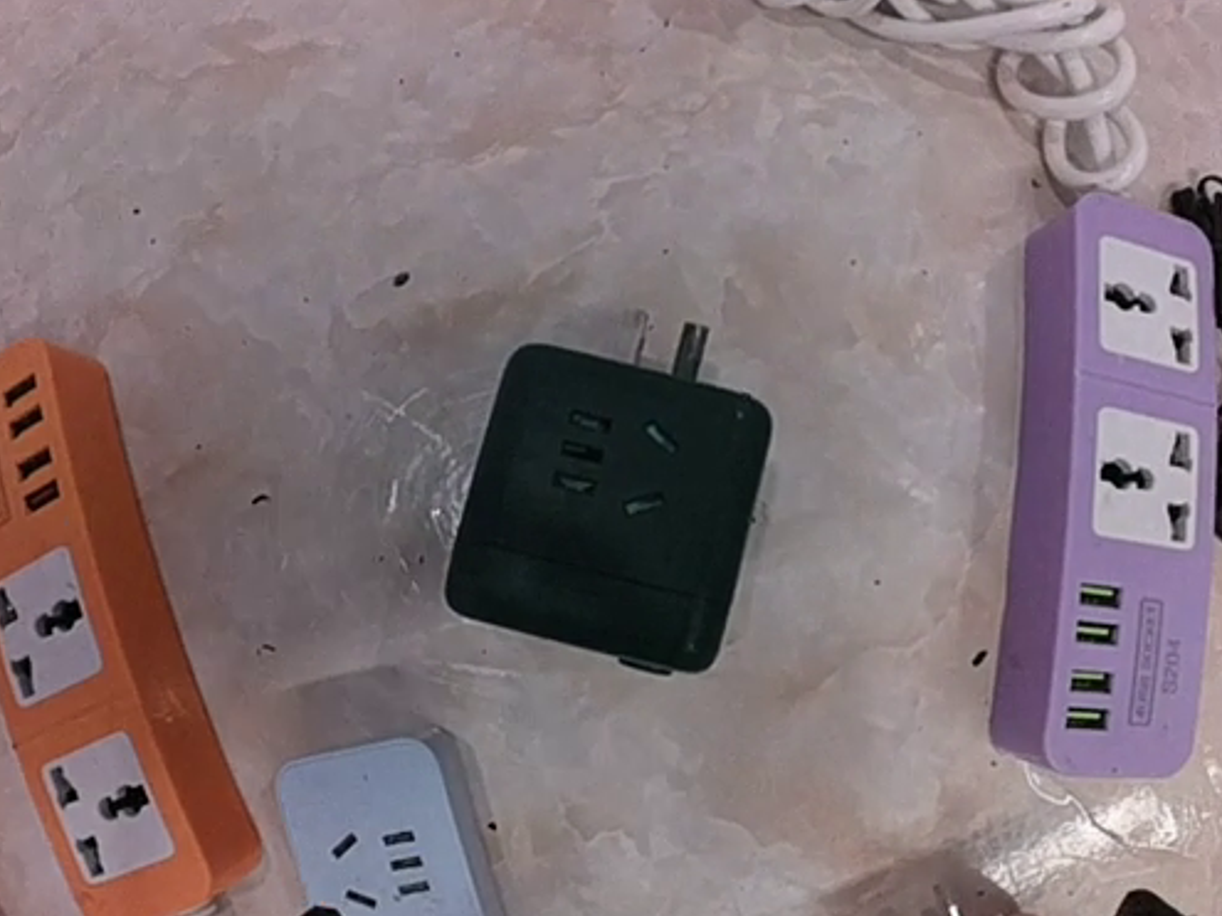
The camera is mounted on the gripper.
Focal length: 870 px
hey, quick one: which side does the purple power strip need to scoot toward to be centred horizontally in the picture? left
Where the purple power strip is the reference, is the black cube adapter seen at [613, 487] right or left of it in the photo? left
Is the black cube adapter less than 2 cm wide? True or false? false
